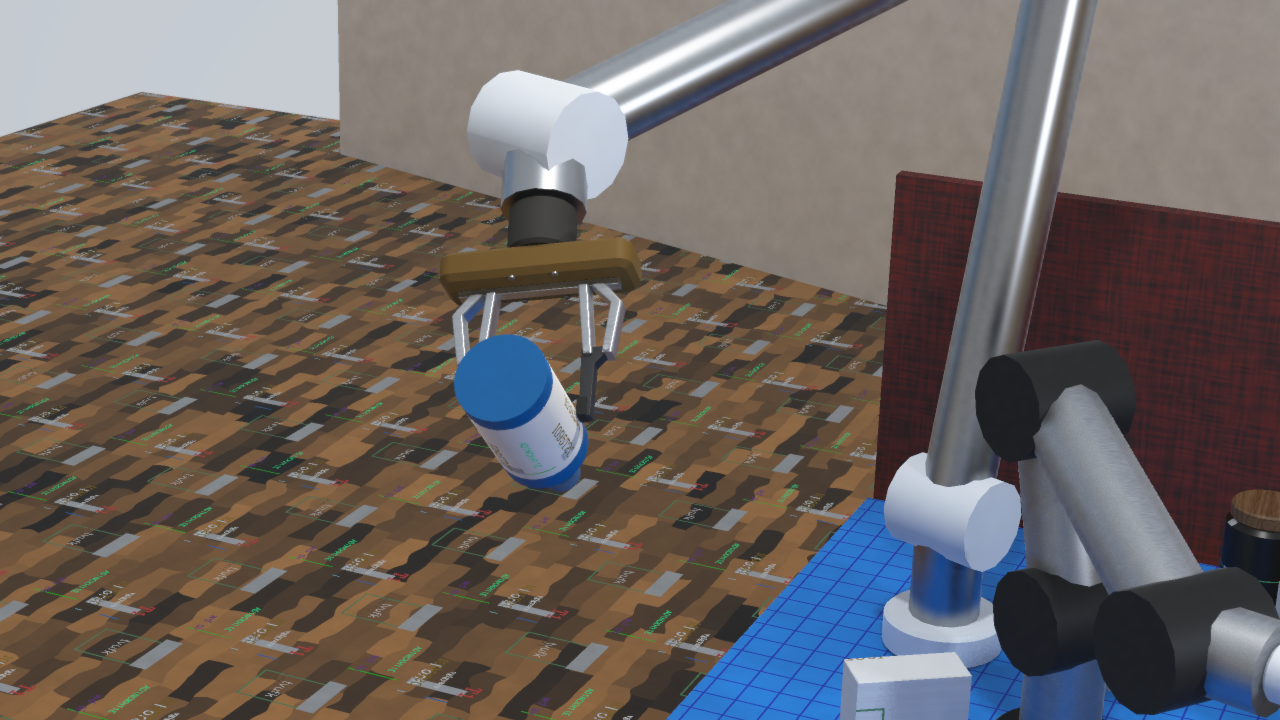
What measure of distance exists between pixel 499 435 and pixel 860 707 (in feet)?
1.156

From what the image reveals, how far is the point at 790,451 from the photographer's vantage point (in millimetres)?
4727

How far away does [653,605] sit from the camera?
4004 millimetres

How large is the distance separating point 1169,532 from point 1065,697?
263 mm

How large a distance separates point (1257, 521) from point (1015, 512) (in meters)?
0.228

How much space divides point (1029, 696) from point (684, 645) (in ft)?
6.668

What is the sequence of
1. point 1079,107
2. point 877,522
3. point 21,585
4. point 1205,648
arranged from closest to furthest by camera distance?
point 1205,648 → point 877,522 → point 21,585 → point 1079,107

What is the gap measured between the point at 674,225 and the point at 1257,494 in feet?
13.356

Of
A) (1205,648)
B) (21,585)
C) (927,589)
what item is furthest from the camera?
(21,585)

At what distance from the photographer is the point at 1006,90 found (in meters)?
1.976

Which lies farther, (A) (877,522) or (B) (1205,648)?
(A) (877,522)

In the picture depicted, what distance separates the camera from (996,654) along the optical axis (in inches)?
81.94

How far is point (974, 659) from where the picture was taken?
2060 millimetres

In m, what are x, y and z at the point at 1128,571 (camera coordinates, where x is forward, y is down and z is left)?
(1.599, 0.154, -0.356)

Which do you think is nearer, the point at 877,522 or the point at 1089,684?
the point at 1089,684

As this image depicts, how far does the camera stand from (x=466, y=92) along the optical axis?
653.7 centimetres

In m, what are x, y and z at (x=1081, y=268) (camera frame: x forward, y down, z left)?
(2.325, -0.097, -0.468)

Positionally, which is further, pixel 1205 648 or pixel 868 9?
pixel 868 9

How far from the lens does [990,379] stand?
1818 millimetres

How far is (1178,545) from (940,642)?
0.472 m

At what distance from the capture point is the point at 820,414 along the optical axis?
4.941 metres

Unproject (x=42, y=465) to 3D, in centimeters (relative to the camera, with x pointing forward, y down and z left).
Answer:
(453.3, 21.8, 123.4)

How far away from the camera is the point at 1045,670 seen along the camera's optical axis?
70.97 inches
